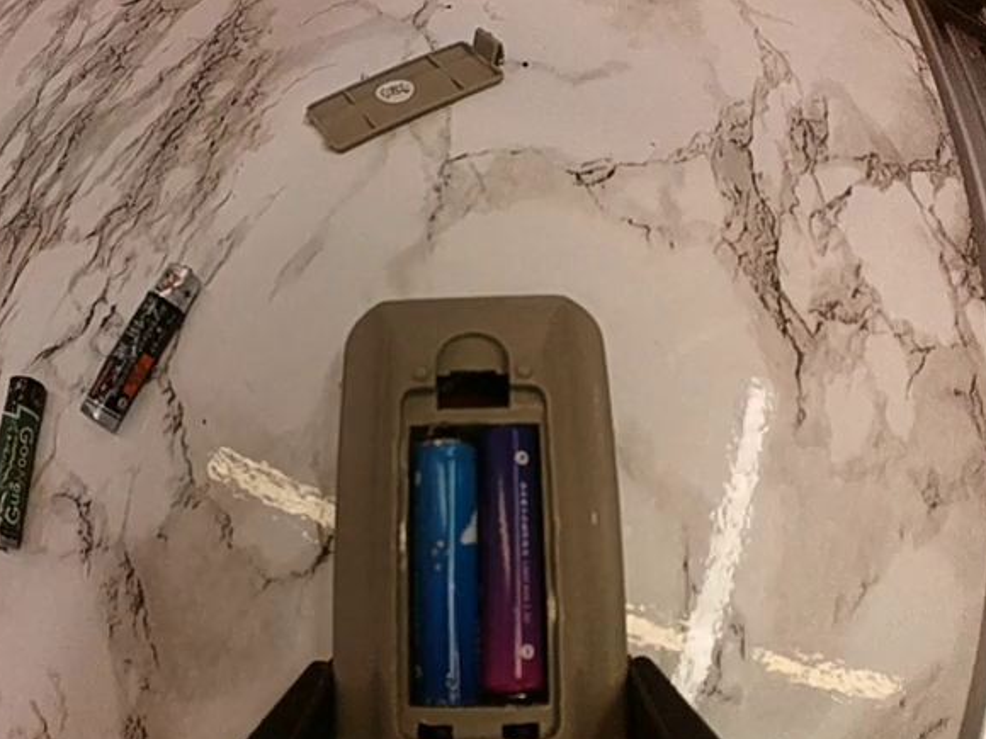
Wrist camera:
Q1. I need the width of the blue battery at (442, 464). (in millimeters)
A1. Around 10 millimeters

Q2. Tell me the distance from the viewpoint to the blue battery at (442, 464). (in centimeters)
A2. Around 9 centimeters

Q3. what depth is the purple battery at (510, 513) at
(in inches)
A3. Around 3 inches

